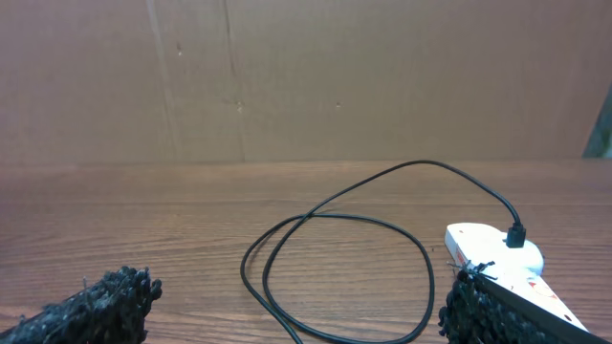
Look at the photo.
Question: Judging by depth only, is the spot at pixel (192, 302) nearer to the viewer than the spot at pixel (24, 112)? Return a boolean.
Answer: true

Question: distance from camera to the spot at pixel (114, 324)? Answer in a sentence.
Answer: In this image, the depth of the spot at pixel (114, 324) is roughly 7.7 cm.

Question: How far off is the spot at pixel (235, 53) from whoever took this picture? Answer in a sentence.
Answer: The z-distance from the camera to the spot at pixel (235, 53) is 56.2 cm.

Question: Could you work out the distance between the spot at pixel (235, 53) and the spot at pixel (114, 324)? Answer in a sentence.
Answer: As the crow flies, the spot at pixel (235, 53) to the spot at pixel (114, 324) is 55.1 cm.

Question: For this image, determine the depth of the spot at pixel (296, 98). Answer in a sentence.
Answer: The distance between the camera and the spot at pixel (296, 98) comes out to 58.7 cm.

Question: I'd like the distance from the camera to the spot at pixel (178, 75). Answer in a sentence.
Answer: The camera is separated from the spot at pixel (178, 75) by 58.8 cm.

